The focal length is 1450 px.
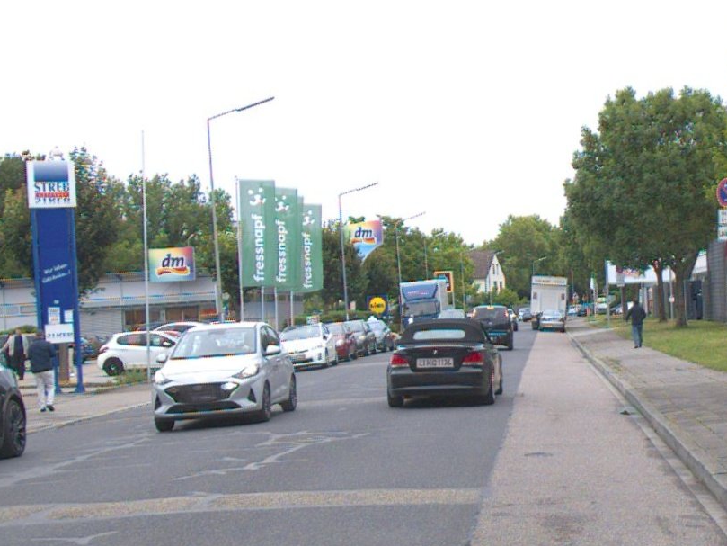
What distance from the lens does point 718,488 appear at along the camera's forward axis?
12.0m

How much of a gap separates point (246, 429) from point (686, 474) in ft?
28.0

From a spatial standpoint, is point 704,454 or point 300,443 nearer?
point 704,454

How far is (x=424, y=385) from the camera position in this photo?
888 inches

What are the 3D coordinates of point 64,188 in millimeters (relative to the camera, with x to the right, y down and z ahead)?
(-8076, -2182, 40856)

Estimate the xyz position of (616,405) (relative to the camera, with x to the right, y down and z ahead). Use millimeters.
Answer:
(4076, 2033, 23199)

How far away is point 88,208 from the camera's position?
4553 centimetres

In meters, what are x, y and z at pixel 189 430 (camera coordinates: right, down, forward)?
(-2.52, 2.19, 21.58)

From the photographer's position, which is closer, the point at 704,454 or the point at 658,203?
the point at 704,454

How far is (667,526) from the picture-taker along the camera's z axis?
33.2ft

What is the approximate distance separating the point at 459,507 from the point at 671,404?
10.3 m

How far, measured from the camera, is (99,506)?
40.3ft

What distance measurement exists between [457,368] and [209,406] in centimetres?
381

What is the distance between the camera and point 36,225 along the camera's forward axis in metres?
40.6

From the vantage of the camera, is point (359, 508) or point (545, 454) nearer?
point (359, 508)

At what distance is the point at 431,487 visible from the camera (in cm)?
1242

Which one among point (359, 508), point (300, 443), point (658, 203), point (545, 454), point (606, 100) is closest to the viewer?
point (359, 508)

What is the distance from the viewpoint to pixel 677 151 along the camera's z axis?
2382 inches

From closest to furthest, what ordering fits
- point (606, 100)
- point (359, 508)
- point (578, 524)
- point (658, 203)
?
point (578, 524) < point (359, 508) < point (658, 203) < point (606, 100)

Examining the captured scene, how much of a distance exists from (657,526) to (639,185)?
52.1 meters

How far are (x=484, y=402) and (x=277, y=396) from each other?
3278 mm

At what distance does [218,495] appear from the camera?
12.8 m

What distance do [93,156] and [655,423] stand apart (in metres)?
29.9
